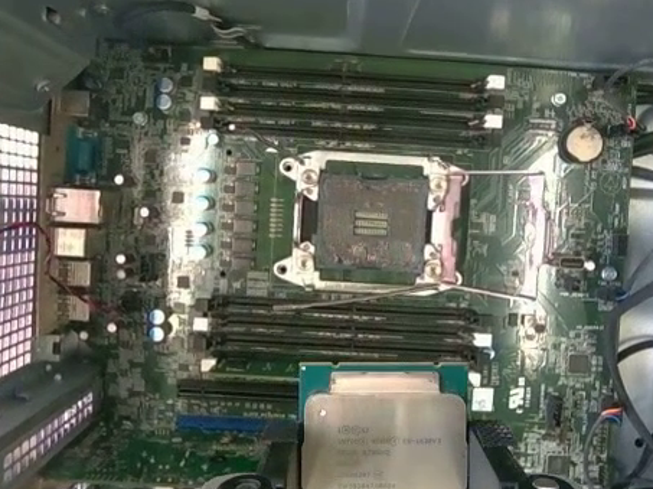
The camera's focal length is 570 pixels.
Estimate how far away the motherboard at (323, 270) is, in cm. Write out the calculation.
Real span ~ 30.5 cm
Opposite edges: (57, 262), (615, 279)
Span in the image = sqrt((615 - 57)**2 + (279 - 262)**2) = 558 px
Distance = focal length * real span / span in the image = 570 * 30.5 / 558 = 31.2 cm
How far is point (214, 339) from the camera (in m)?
0.30
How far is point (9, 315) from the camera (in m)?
0.26
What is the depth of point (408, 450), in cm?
14.5
